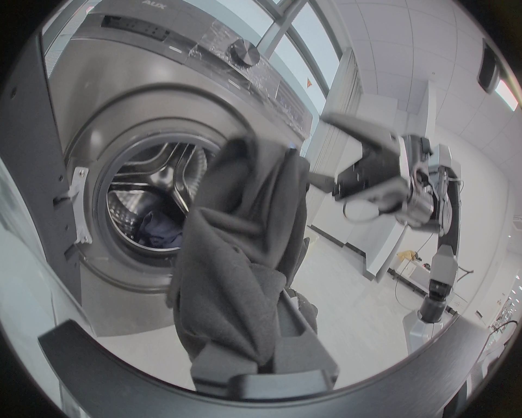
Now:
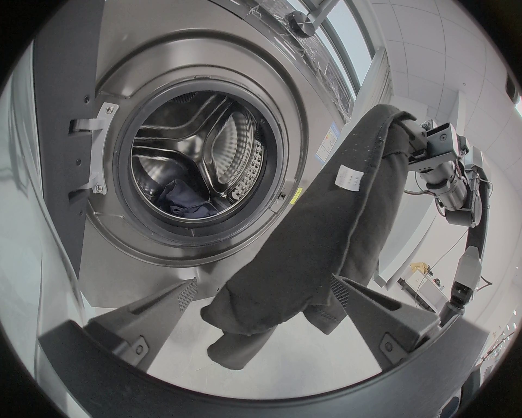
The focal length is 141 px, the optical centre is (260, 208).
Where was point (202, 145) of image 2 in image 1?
[173, 174]
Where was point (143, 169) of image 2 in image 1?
[122, 203]
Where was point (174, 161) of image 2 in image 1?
[149, 193]
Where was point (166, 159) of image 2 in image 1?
[142, 192]
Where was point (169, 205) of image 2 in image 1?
[148, 237]
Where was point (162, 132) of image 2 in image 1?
[136, 167]
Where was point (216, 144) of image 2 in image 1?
[187, 171]
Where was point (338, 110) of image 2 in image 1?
[294, 130]
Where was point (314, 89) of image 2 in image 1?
[265, 117]
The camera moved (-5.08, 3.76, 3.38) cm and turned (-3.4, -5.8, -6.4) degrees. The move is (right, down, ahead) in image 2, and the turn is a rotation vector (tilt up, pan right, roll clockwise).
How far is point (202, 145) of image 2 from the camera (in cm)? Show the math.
Same point in image 1: (173, 174)
Lens distortion: too large to triangulate
Depth ≈ 44.3 cm
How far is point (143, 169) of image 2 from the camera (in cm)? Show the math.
Same point in image 1: (122, 203)
Lens distortion: too large to triangulate
Depth ≈ 38.2 cm
